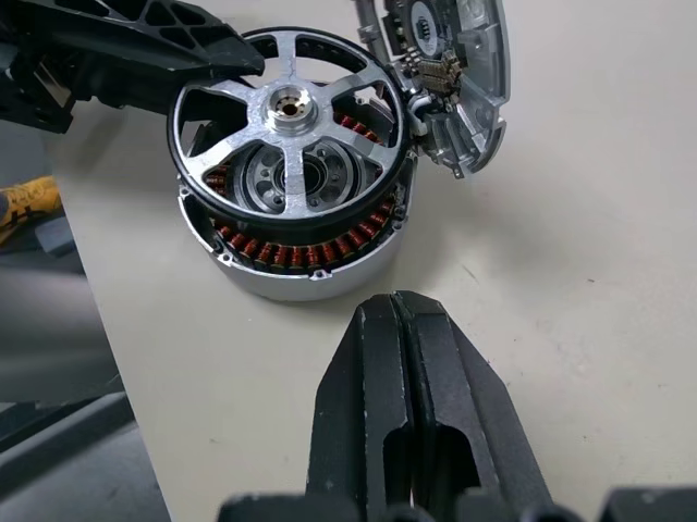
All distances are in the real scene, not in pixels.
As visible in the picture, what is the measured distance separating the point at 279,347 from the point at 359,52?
0.111 meters

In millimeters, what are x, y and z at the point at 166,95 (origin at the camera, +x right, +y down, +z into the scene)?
(-61, -56, 146)

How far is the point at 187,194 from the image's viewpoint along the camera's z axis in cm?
15.5

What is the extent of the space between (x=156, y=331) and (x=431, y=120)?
5.06 inches

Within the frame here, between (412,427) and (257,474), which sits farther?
(257,474)

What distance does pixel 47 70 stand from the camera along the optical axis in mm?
146

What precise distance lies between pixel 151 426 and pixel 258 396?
39 mm

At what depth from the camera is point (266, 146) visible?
144mm

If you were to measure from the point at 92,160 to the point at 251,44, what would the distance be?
0.109 metres

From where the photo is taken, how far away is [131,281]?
0.577 ft

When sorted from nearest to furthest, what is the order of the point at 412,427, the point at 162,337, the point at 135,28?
the point at 412,427, the point at 135,28, the point at 162,337

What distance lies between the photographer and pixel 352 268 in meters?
0.149

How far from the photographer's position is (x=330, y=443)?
6.0cm

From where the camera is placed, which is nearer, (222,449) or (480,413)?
(480,413)

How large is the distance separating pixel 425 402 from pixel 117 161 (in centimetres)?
19.7

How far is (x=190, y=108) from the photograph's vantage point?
0.147 metres

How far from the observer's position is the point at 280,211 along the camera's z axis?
5.55 inches

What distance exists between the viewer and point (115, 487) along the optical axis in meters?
0.852

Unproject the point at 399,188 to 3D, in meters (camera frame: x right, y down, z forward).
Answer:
(0.020, -0.025, 0.152)

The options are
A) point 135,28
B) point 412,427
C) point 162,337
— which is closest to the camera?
point 412,427

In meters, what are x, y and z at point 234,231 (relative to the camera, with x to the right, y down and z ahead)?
(-0.037, -0.010, 0.148)

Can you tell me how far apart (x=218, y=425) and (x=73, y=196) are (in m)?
0.127
